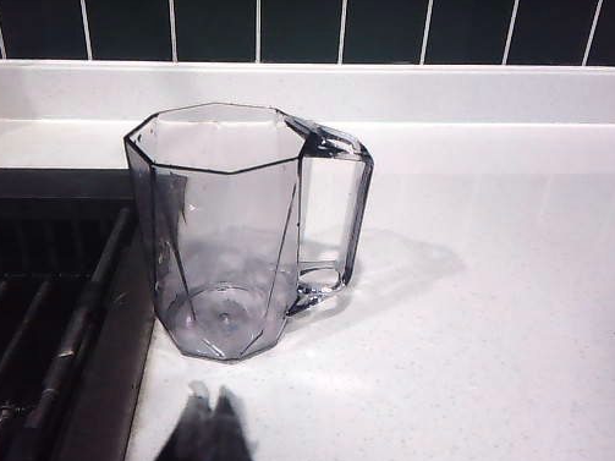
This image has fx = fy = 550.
(1) Do you know how far the fingertips are from the mug at pixel (245, 187), in mm?
Solution: 128
